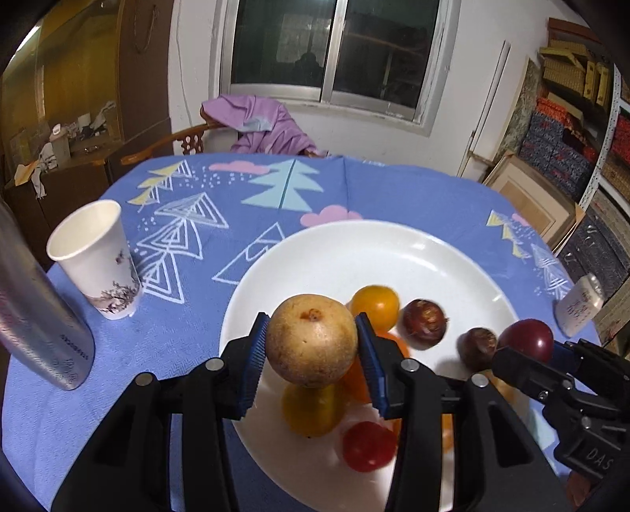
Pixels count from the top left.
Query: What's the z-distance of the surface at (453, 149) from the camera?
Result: 112.8 cm
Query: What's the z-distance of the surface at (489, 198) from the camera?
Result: 42.6 cm
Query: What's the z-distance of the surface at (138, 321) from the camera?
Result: 16.2 cm
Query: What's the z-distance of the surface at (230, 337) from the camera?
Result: 13.6 cm
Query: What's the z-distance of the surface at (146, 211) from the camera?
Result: 25.7 cm
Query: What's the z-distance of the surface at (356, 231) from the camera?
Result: 23.0 cm
